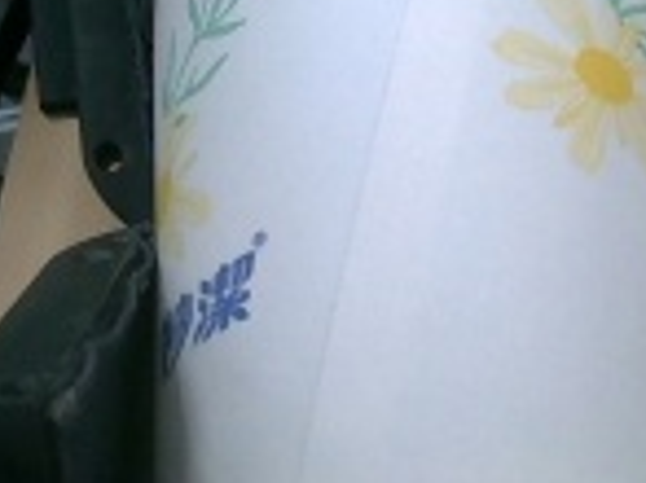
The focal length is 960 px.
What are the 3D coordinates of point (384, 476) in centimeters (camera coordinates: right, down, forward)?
(0.4, 1.5, 6.0)

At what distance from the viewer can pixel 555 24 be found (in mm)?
78

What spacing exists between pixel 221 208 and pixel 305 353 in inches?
0.62

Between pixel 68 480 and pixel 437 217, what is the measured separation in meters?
0.030

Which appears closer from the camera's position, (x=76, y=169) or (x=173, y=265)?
(x=173, y=265)

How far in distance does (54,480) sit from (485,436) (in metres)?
0.028

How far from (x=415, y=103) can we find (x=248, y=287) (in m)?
0.019

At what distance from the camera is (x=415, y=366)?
6.3 centimetres

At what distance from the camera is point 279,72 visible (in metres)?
0.077

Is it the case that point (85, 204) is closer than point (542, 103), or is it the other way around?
point (542, 103)

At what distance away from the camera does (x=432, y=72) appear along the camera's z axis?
2.87 inches

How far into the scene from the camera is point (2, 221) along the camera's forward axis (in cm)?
29.9

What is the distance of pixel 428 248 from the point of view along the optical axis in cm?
6.6

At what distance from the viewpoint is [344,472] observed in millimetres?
61

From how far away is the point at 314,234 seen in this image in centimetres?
6.9

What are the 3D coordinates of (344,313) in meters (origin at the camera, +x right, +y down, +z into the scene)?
(0.002, 0.005, 0.066)

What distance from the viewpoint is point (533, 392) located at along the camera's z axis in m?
0.062

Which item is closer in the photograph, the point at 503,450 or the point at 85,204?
the point at 503,450

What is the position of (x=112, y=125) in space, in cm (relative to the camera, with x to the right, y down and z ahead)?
(-2.8, -1.5, 12.7)

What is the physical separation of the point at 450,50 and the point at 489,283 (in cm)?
2.0
